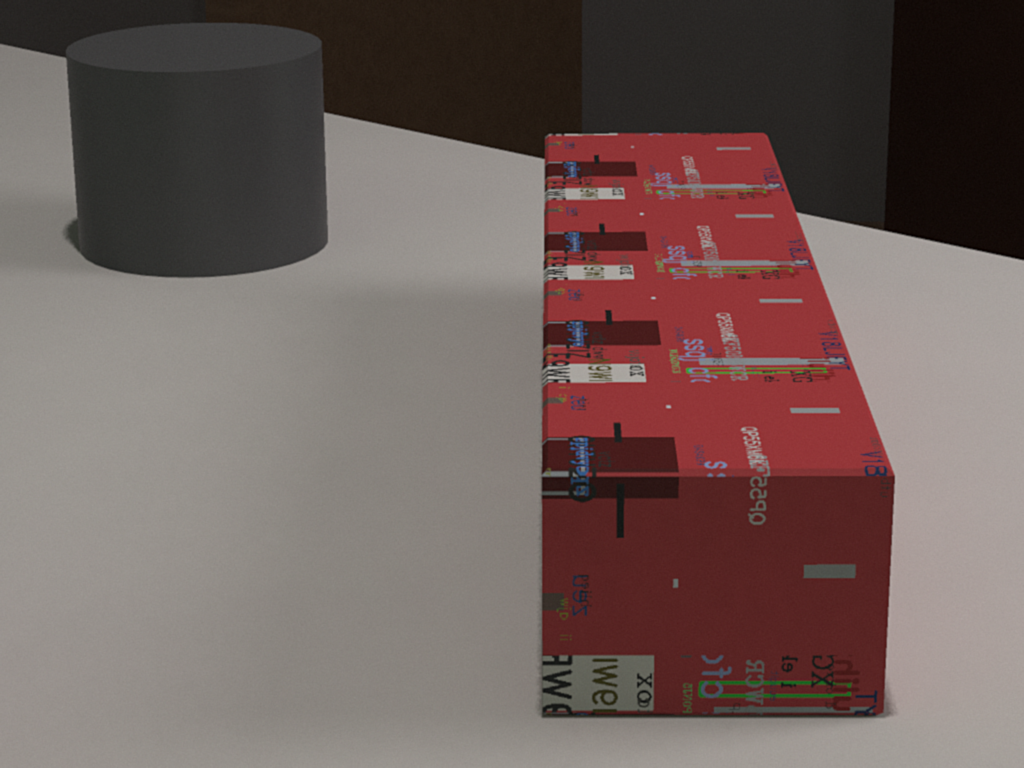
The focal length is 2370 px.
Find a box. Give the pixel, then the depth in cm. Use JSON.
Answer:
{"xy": [701, 444], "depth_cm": 32.1}

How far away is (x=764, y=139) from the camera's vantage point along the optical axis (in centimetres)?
48.9

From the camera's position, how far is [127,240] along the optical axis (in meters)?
0.525

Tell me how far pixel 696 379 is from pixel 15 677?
0.107 m

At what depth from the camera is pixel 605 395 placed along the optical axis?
13.39 inches

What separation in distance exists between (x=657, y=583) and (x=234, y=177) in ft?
0.751

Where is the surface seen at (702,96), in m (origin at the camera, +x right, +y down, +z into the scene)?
(0.266, -0.401, 3.312)

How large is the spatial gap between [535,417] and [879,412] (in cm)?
6.4

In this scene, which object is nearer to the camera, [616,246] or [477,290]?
[616,246]

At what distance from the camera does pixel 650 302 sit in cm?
38.2

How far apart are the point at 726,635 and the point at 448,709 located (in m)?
0.040

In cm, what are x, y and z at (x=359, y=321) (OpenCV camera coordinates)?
(-3.2, -1.3, 49.4)

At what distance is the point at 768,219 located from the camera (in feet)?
1.410

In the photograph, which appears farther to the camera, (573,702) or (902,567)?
(902,567)

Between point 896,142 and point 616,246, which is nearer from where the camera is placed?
point 616,246

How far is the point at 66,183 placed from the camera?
60.5 cm

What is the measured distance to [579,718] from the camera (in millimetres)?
324

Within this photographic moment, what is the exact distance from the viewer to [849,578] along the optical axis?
31.7cm
